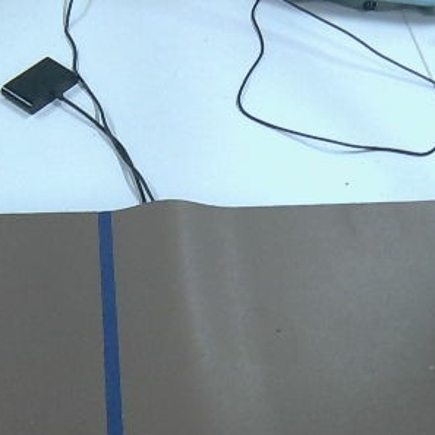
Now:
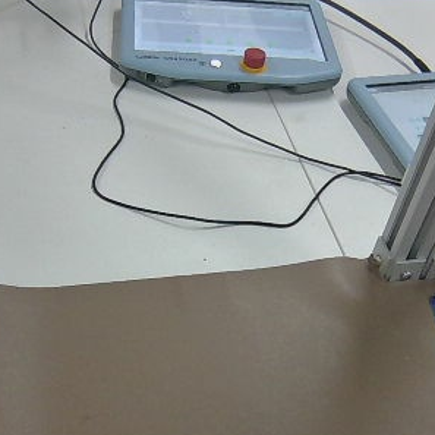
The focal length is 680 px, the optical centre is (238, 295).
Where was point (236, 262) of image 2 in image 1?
[376, 189]
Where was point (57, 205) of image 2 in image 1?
[206, 121]
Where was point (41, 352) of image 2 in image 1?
[233, 268]
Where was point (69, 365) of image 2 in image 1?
[258, 282]
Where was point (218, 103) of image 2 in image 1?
[353, 21]
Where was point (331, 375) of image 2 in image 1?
out of view
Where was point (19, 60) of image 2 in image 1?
out of view
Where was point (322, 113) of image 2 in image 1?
out of view
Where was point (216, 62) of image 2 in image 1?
out of view
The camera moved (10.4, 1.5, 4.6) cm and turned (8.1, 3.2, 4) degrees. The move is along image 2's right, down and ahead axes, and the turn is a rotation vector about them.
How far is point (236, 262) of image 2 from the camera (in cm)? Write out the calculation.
Same point in image 1: (376, 189)
Lens distortion: small
With the camera's turn undone = (376, 189) rotated by (-8.1, -3.2, -4) degrees = (331, 279)
Disparity in x = 331 − 236 = 95 px
Pixels from centre = 331 − 238 = 93 px
Depth = (focal length × move right − pixels from centre × move ahead) ÷ disparity = (680 × 10.4 − 93 × 4.6) ÷ 95 = (7072 − 427.8) ÷ 95 = 6644.2 ÷ 95 = 69.9 cm
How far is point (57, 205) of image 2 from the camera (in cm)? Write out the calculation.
Same point in image 1: (206, 121)
Lens distortion: small
With the camera's turn undone = (206, 121) rotated by (-8.1, -3.2, -4) degrees = (161, 224)
Disparity in x = 161 − 57 = 104 px
Pixels from centre = 161 − 238 = -77 px
Depth = (focal length × move right − pixels from centre × move ahead) ÷ disparity = (680 × 10.4 − (-77) × 4.6) ÷ 104 = (7072 − (-354.2)) ÷ 104 = 7426.2 ÷ 104 = 71.4 cm
